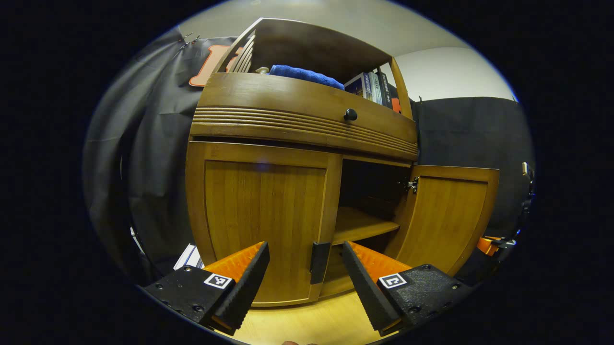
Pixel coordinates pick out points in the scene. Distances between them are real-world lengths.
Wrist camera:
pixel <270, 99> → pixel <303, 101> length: 55 mm.
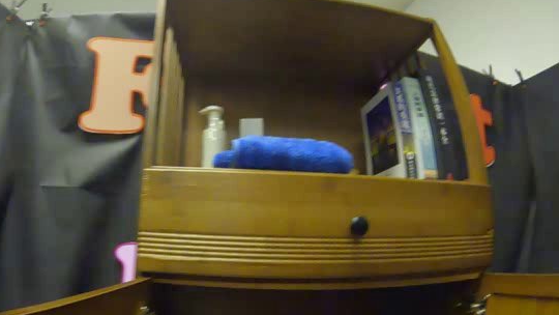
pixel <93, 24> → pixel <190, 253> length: 878 mm.
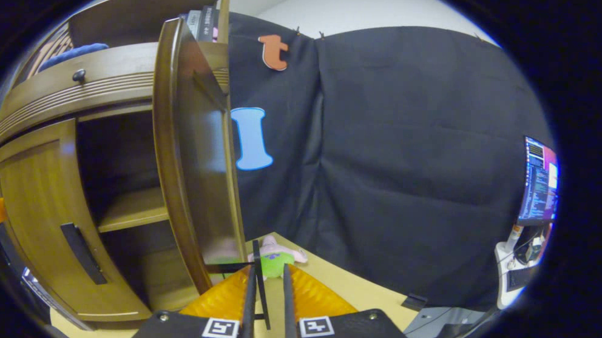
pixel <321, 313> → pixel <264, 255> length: 547 mm.
